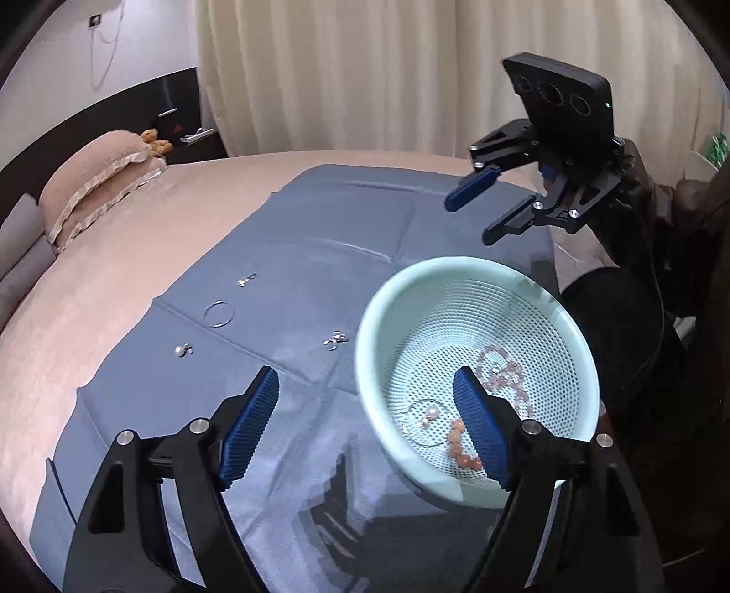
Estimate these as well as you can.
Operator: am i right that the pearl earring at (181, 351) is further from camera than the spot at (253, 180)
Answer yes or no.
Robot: No.
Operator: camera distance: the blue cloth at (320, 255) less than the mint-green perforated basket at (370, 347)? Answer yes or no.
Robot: No.
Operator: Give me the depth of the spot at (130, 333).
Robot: Around 30cm.
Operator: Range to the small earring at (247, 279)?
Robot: Around 37cm.
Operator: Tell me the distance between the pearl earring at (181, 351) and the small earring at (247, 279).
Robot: Around 14cm.
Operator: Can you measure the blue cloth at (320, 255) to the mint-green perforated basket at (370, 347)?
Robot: Around 24cm.
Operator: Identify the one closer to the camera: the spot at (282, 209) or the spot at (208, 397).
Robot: The spot at (208, 397).
